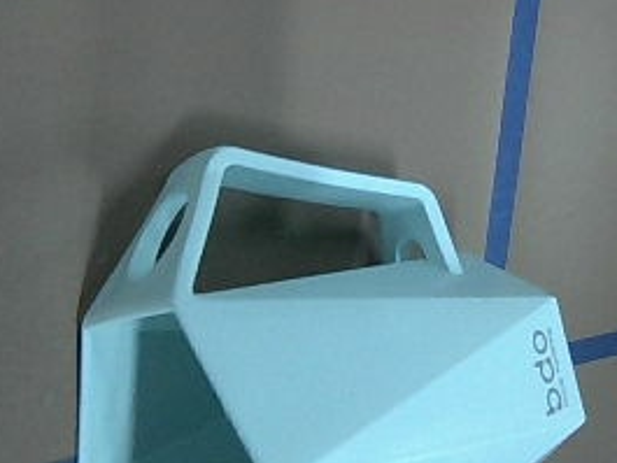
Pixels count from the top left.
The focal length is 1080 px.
How far from the camera would you say point (462,278) is?
A. 0.272 meters
B. 0.145 meters
C. 0.077 meters
Answer:
A
How far from the camera would you say point (385,201) is?
A. 0.279 meters
B. 0.448 meters
Answer:
A
How far from the camera would you say point (178,96) is?
A. 0.515 meters
B. 1.044 meters
C. 0.254 meters
D. 0.125 meters
Answer:
C
How far from the camera would you say point (289,224) is?
A. 0.144 meters
B. 0.282 meters
Answer:
B
How far from the camera would you say point (91,108) is?
A. 0.243 meters
B. 0.127 meters
C. 0.463 meters
D. 0.883 meters
Answer:
A
How far from the camera would you say point (559,461) is?
A. 0.377 meters
B. 0.551 meters
Answer:
A
